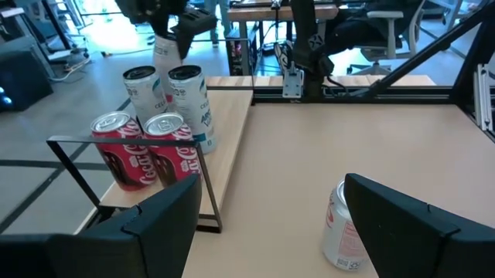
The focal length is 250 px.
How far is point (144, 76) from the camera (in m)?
0.41
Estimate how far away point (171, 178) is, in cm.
37.2
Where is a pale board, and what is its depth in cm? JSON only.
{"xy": [229, 101], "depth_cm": 64.8}
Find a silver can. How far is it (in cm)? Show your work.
Pixel: (141, 78)
Edge pixels: (131, 98), (161, 86)
Size in the image = √((161 - 131)² + (98 - 86)²) = 32 px
Physical size ≈ 5.3 cm
Depth = focal length · physical size / size in the image = 250 · 5.3 / 32 = 41.4 cm
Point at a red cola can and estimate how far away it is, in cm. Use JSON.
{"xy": [126, 157], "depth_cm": 37.2}
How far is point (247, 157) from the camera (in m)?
0.54
